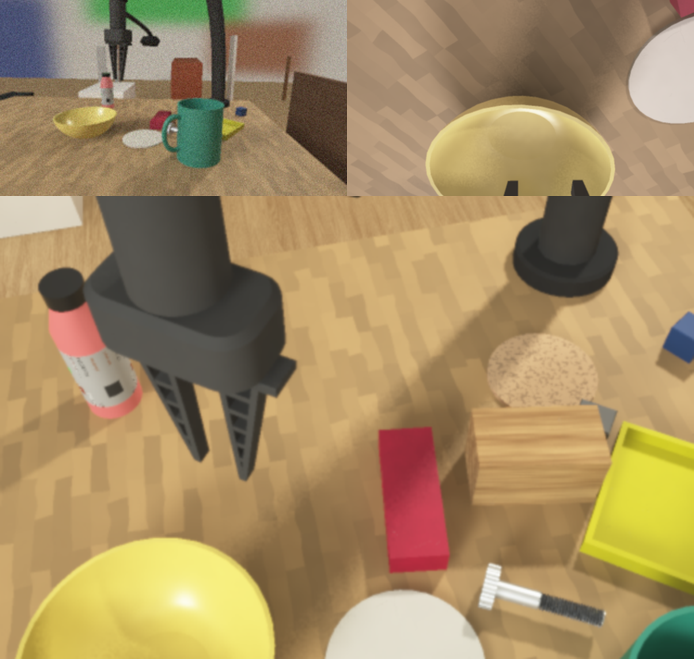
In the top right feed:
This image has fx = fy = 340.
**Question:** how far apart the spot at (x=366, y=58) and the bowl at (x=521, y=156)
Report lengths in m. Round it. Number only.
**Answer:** 0.16

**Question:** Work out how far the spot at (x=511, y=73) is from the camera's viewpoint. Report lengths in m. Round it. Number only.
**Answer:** 0.27

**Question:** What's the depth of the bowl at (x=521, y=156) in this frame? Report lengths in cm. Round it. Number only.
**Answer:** 32

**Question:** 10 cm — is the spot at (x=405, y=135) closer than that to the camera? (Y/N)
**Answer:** N.

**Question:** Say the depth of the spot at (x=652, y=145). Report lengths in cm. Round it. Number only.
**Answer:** 31

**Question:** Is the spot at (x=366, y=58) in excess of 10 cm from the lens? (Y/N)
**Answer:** Y.

